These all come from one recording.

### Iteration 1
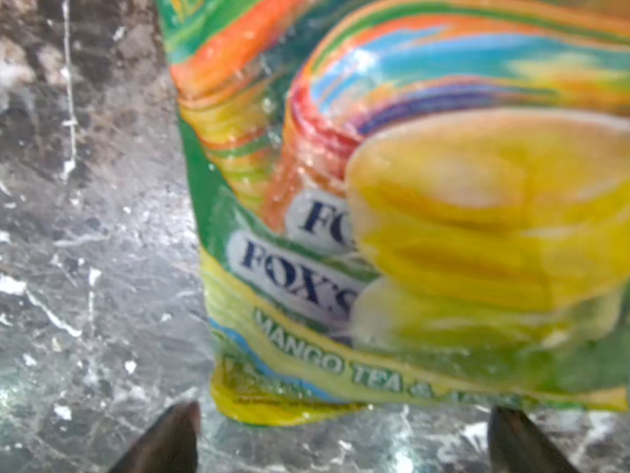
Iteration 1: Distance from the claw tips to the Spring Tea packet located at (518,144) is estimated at 0.071 m.

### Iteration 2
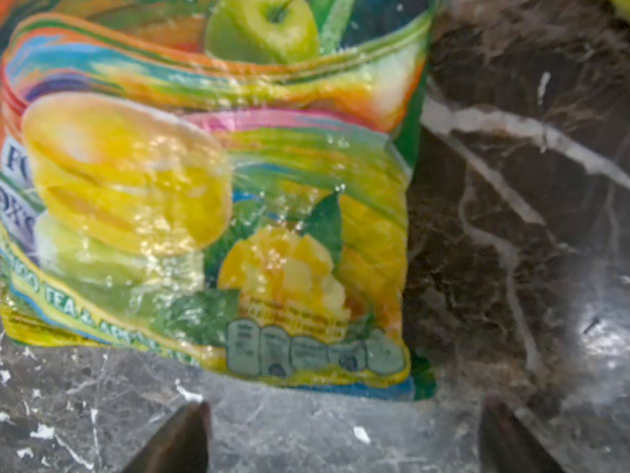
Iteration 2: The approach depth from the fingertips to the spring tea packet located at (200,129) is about 0.017 m.

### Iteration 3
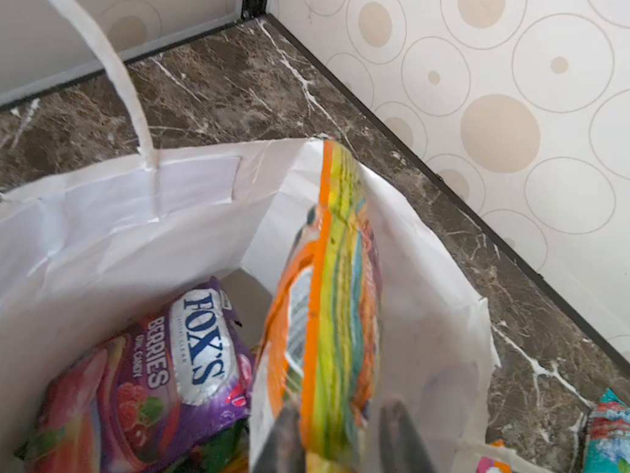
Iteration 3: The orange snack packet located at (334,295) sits 0.032 m from the gripper's fingertips.
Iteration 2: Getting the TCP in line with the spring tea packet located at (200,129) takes 0.027 m left and 0.060 m up.
